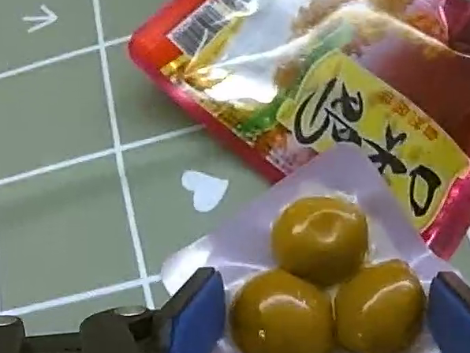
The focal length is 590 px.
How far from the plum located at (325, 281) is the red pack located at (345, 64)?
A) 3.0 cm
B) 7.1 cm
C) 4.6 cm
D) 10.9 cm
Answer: B
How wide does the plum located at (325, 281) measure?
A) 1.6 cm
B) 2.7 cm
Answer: B
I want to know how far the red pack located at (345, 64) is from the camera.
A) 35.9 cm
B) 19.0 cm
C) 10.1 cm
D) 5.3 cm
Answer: B
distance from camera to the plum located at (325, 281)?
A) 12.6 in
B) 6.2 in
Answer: B
